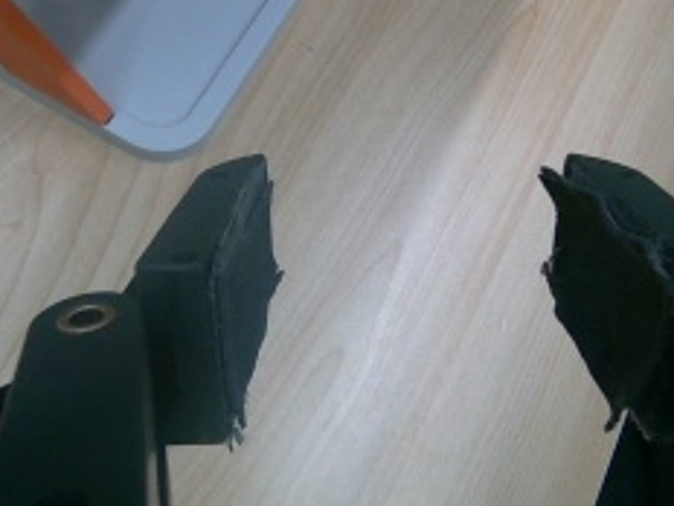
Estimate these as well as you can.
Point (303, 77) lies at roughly 10.3 in from the camera.
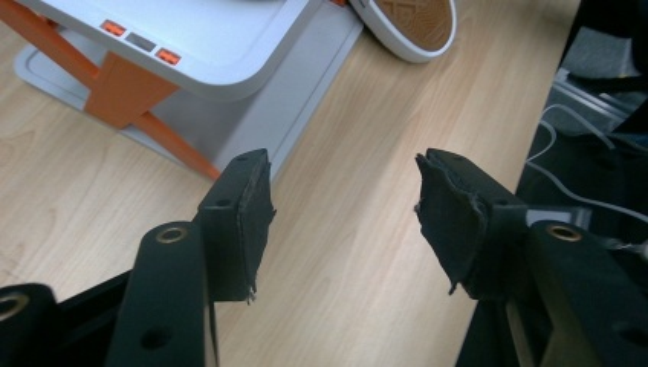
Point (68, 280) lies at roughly 10.2 in from the camera.
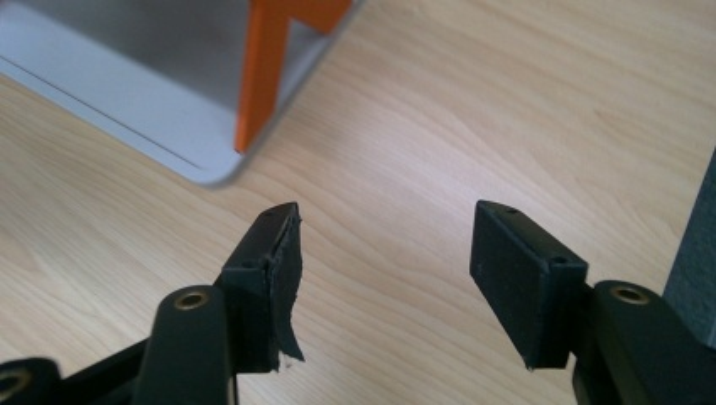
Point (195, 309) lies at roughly 2.5 in from the camera.
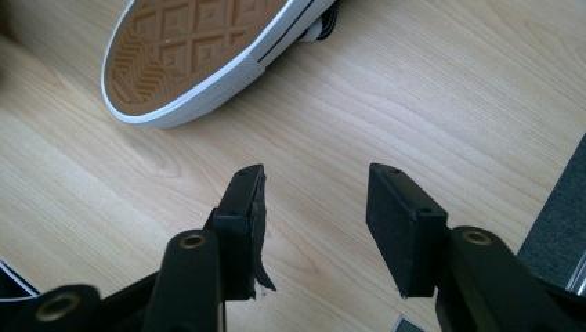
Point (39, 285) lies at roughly 8.0 in from the camera.
